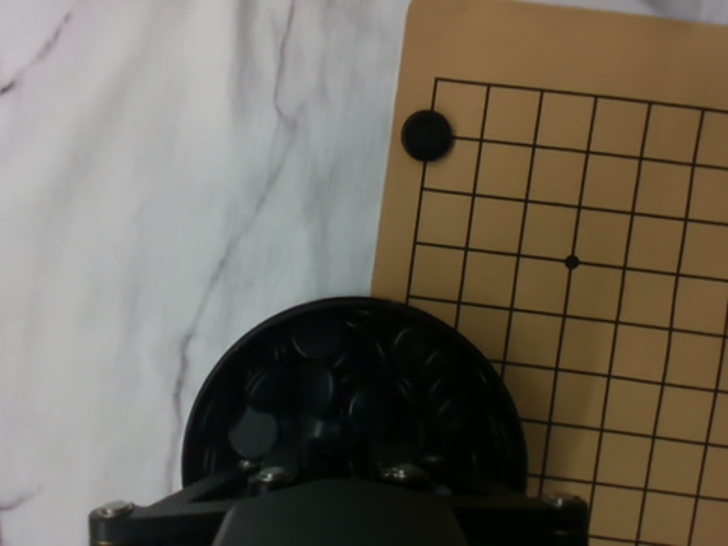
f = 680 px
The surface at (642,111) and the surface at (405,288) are 12.5 cm apart.
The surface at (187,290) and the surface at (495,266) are 13.4 cm apart.
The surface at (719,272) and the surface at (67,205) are 28.1 cm apart.
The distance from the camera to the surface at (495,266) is 29.7 cm.
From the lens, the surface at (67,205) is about 29.5 cm away.
